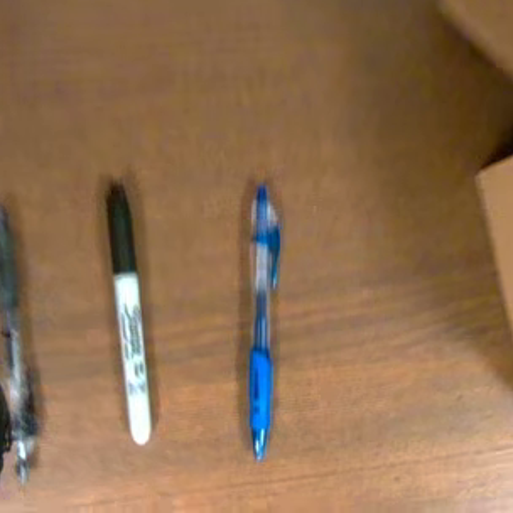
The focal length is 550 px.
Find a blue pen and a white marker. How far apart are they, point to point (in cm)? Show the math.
Blue pen: pixel (259, 319), depth ≈ 29.3 cm
White marker: pixel (127, 311), depth ≈ 28.3 cm
Gap in the image plane ≈ 6.8 cm
Depth gap = 29.3 − 28.3 = 1.0 cm
Distance = √(gap in the image plane² + depth gap²) = √(6.8² + 1.0²) = 6.9 cm
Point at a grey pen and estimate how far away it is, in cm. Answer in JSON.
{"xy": [7, 319], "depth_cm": 28.8}
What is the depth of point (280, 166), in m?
0.309
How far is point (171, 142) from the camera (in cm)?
30.8
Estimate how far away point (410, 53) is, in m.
0.322
